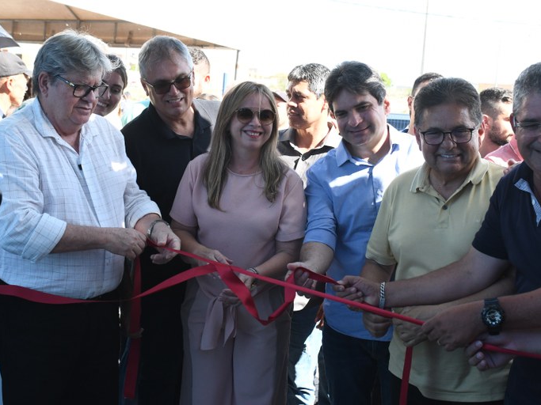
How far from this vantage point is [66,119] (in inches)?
124

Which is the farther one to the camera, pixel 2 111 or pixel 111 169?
pixel 2 111

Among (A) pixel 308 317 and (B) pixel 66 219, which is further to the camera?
(A) pixel 308 317

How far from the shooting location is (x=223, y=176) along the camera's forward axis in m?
3.51

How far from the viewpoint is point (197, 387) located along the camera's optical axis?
343 centimetres

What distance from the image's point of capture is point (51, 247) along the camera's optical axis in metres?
2.91

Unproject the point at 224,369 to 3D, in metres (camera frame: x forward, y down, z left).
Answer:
(3.44, 0.91, 0.25)

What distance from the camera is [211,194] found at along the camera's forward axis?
11.3ft

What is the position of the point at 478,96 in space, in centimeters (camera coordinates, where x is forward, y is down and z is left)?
(282, -47, -92)

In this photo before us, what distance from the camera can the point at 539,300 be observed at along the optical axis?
231 cm

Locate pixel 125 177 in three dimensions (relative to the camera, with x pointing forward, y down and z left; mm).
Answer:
(3529, -138, 803)

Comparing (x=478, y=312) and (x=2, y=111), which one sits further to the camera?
(x=2, y=111)

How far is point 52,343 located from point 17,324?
0.19 meters

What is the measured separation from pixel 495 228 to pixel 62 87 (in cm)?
209

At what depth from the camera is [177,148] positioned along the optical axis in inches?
159

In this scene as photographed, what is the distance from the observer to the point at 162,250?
10.9 feet

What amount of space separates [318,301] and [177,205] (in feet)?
3.91

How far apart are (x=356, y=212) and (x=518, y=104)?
1171 mm

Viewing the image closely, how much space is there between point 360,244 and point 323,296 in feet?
2.15

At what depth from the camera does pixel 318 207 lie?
3.45m

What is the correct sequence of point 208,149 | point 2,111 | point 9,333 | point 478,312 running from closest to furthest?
point 478,312
point 9,333
point 208,149
point 2,111

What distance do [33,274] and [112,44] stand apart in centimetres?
851

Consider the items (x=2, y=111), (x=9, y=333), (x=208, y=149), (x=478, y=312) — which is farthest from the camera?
(x=2, y=111)
